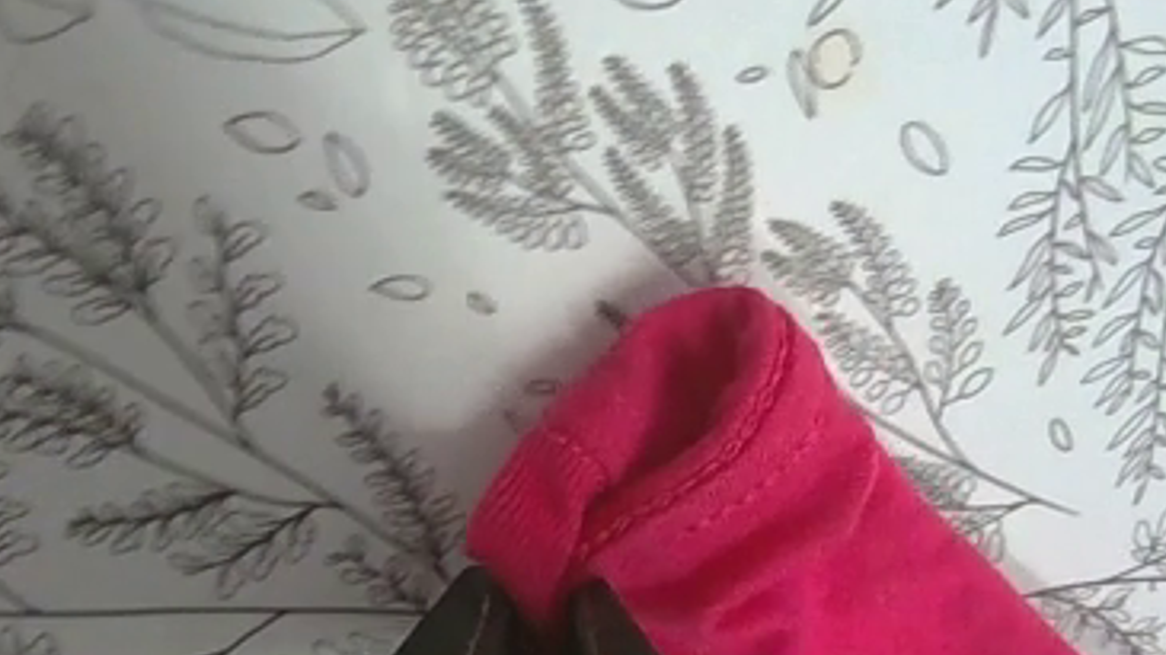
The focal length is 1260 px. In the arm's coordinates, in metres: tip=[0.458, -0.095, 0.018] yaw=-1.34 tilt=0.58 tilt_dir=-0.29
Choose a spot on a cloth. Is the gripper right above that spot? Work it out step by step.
Cloth: at (707, 474)
Spot straight below the gripper: (532, 604)
Error right in the image ≈ 0.022 m
Error up in the image ≈ 0.014 m
Image right, in the arm's axes = (cos(yaw), sin(yaw)) = (cos(-1.34), sin(-1.34)) = (0.229, -0.973)
Image up, in the arm's axes = (-sin(yaw), cos(yaw)) = (0.973, 0.229)
Move = error right * image right + error up * image up = 0.022 * (0.229, -0.973) + 0.014 * (0.973, 0.229) = (0.019, -0.018) m
Target = tip + move = (0.458, -0.095) + (0.019, -0.018) = (0.477, -0.113) m
Distance to move = sqrt(0.019^2 + (-0.018)^2) = 0.026 m
Lined up (within 0.02 m)? 0.026 >= 0.02, so no
